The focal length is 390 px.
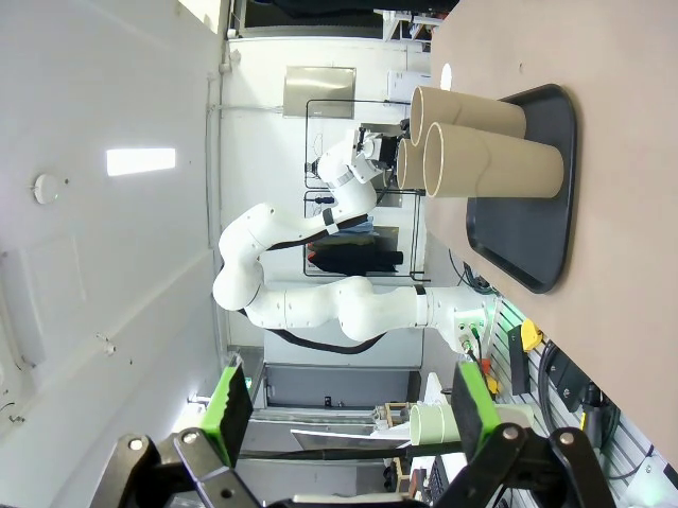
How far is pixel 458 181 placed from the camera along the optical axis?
0.394 meters

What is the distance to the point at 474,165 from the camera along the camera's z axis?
0.386 m

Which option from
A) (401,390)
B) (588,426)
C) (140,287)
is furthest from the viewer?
(401,390)

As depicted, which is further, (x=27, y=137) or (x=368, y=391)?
(x=368, y=391)

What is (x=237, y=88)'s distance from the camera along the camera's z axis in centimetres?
459.4

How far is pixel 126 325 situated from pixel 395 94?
151.63 inches

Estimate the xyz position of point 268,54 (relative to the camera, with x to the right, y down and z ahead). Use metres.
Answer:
(-0.919, -2.604, 4.520)

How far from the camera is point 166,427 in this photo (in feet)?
10.048

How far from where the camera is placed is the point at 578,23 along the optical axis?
0.324 metres

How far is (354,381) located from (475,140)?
4791 mm

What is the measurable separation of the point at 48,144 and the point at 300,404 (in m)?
4.323

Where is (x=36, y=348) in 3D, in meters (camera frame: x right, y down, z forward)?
(-1.591, 0.482, 1.535)

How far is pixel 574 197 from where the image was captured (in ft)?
1.236

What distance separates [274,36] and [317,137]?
5.128 feet

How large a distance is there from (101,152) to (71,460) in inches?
77.19

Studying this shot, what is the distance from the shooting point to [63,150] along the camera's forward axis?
5.785 feet

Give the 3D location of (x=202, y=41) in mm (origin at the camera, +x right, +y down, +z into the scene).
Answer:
(-1588, -2460, 3806)

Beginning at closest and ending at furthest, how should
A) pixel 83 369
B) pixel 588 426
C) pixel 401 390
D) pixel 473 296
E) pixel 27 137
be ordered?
pixel 588 426 → pixel 473 296 → pixel 27 137 → pixel 83 369 → pixel 401 390

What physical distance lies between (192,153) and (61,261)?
2406 millimetres

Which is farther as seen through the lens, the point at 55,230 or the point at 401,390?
the point at 401,390

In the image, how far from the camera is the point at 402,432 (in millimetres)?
1015

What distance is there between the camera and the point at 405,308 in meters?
0.956
